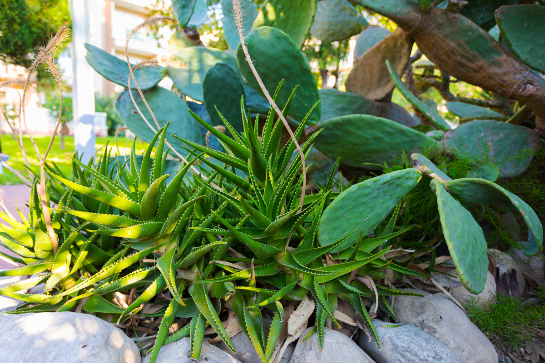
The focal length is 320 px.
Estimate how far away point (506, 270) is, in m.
1.352
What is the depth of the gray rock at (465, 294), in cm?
122.3
